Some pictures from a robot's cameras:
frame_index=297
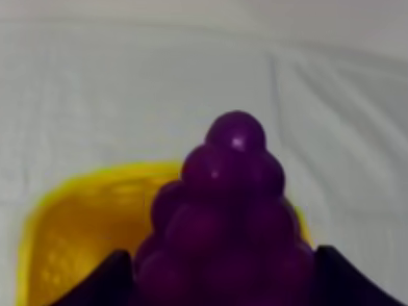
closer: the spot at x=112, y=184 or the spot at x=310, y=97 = the spot at x=112, y=184
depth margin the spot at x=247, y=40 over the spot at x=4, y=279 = 134 mm
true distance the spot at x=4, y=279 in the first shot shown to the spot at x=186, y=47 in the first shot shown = 284 mm
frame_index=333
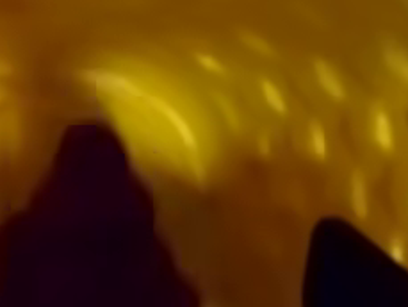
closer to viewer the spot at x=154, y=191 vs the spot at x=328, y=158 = the spot at x=328, y=158
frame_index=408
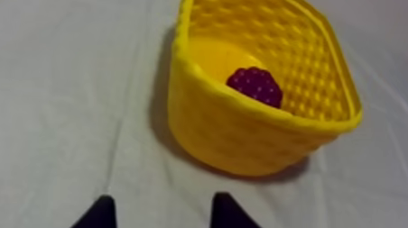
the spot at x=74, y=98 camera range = 324 mm
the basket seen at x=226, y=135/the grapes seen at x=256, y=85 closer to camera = the basket
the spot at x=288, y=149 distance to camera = 290 mm
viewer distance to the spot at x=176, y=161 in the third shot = 323 mm
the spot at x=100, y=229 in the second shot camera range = 199 mm
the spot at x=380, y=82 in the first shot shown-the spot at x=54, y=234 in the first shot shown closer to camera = the spot at x=54, y=234 in the first shot shown
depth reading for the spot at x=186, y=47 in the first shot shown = 412 mm
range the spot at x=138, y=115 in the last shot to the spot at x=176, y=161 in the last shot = 60 mm
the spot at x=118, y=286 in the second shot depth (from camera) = 197 mm
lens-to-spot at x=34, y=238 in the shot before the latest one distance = 195 mm
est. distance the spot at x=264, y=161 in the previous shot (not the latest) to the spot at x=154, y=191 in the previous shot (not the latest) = 35 mm
